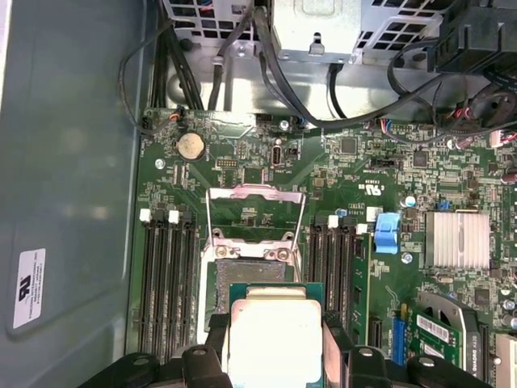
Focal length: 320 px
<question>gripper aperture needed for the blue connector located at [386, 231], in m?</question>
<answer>approx. 0.018 m</answer>
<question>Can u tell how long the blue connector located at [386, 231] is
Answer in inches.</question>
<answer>approx. 1.2 in</answer>
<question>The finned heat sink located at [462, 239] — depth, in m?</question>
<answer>approx. 0.239 m</answer>
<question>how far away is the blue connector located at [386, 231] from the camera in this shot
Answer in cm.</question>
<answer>approx. 24.5 cm</answer>
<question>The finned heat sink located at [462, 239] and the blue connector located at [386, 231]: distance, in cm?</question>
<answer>approx. 5.6 cm</answer>
